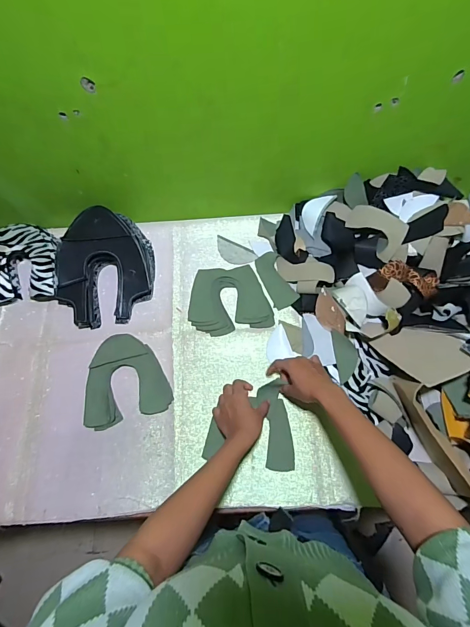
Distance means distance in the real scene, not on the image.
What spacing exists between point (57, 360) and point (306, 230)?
599 mm

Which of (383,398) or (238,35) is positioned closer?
(238,35)

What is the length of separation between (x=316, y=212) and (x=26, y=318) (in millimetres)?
668

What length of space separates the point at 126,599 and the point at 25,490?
0.455 meters

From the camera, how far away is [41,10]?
1.396ft

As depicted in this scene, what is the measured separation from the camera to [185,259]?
793mm

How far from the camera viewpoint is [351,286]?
699 millimetres

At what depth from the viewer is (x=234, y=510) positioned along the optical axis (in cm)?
61.4

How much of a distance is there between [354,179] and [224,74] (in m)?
0.349

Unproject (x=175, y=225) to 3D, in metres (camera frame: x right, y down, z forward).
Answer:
(-0.141, -0.212, 0.826)

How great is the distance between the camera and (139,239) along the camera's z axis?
2.522 feet

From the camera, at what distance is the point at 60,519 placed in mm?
615

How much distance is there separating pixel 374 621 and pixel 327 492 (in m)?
0.397

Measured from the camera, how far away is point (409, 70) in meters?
0.521

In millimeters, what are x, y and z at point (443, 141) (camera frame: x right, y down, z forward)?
(393, -326, 658)

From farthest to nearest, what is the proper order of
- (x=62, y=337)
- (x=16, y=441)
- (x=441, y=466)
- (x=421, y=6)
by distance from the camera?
1. (x=62, y=337)
2. (x=16, y=441)
3. (x=441, y=466)
4. (x=421, y=6)

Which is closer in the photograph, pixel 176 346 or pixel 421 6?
pixel 421 6

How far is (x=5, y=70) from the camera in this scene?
1.625ft

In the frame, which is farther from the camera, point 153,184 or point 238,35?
point 153,184

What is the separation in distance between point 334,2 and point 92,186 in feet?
1.725

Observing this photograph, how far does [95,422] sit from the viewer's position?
66.5 cm

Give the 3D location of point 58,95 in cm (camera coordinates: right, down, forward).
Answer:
(-27.4, -34.0, 53.2)

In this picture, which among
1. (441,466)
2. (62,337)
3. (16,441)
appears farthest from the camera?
(62,337)
